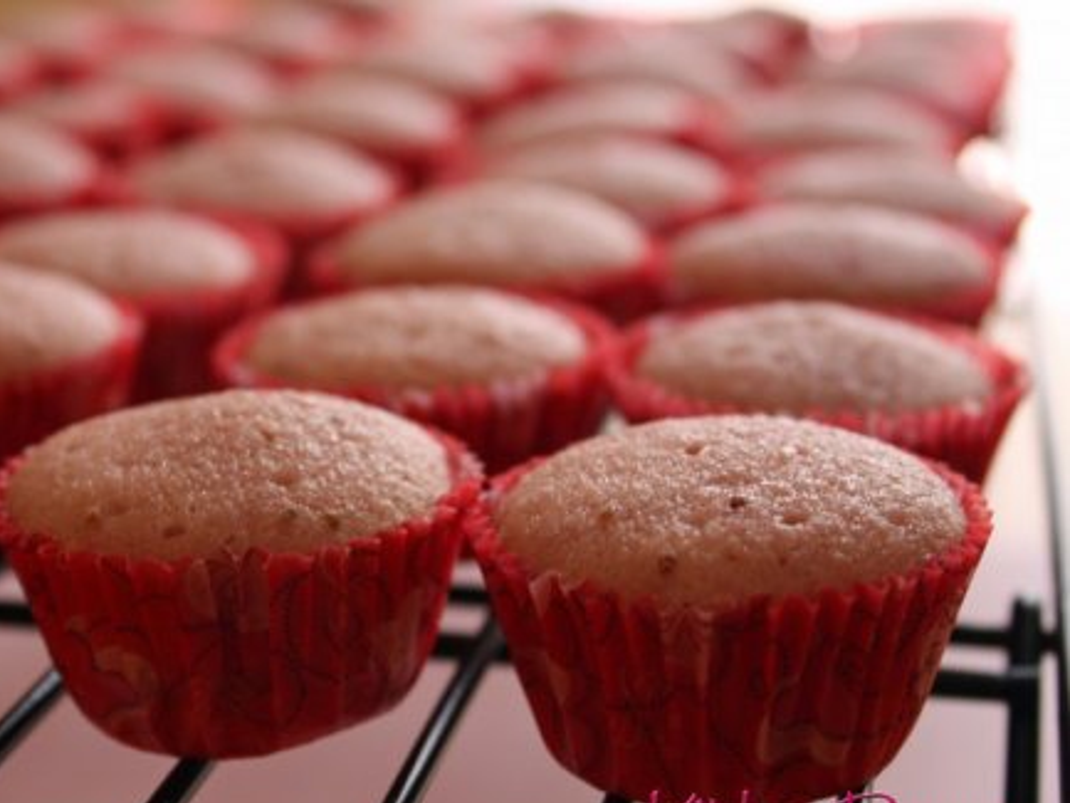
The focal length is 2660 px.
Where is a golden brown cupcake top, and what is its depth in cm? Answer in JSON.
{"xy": [727, 510], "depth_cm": 24.9}
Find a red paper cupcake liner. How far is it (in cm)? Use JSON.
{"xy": [730, 673], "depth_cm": 24.5}
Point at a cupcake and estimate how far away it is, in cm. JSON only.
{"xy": [727, 601], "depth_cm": 24.1}
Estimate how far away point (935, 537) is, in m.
0.249
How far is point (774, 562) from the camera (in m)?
0.243
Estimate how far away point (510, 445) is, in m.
0.316
